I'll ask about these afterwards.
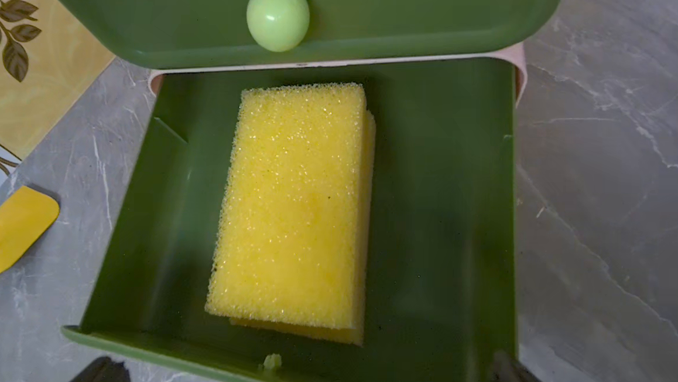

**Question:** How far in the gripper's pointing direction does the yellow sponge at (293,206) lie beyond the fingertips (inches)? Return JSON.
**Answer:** {"answer_in": 4}

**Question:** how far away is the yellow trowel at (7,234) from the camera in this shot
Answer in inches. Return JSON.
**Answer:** {"answer_in": 14}

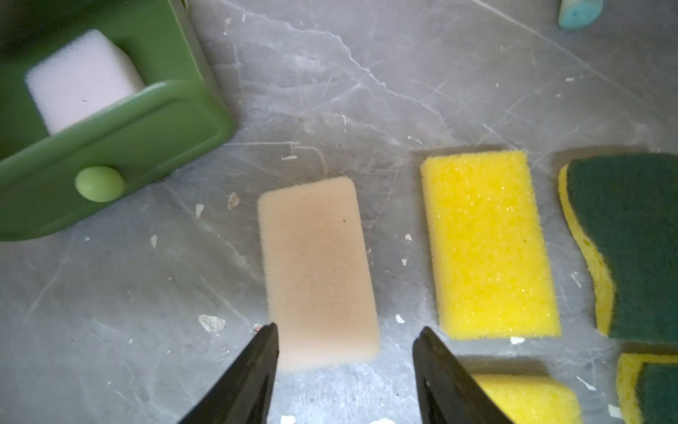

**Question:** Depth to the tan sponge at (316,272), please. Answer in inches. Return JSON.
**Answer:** {"answer_in": 6}

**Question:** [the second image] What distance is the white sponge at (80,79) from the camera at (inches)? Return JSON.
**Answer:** {"answer_in": 7}

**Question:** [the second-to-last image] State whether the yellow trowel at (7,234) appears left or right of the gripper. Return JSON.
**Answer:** {"answer": "left"}

